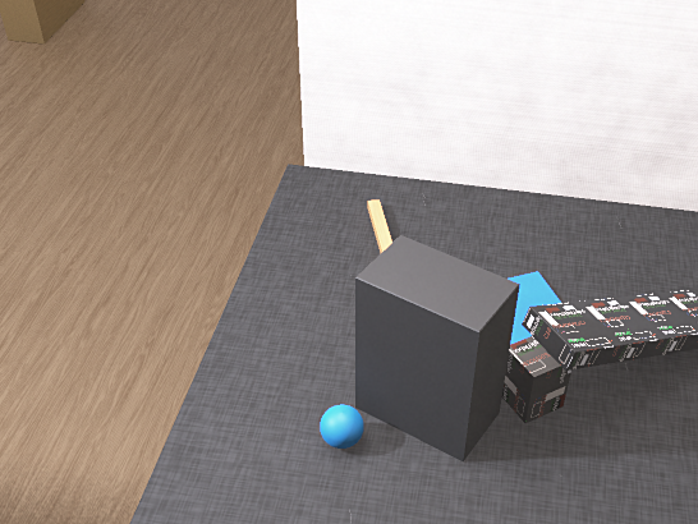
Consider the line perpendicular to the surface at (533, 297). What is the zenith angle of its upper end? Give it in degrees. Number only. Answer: 0
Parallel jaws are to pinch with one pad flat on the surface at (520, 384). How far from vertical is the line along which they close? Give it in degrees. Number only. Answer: 90
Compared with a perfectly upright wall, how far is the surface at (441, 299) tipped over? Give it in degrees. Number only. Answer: 90
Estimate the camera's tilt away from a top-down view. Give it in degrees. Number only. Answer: 51
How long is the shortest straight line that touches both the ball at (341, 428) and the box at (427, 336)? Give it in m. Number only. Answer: 0.020
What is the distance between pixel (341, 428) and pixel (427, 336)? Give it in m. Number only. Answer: 0.124
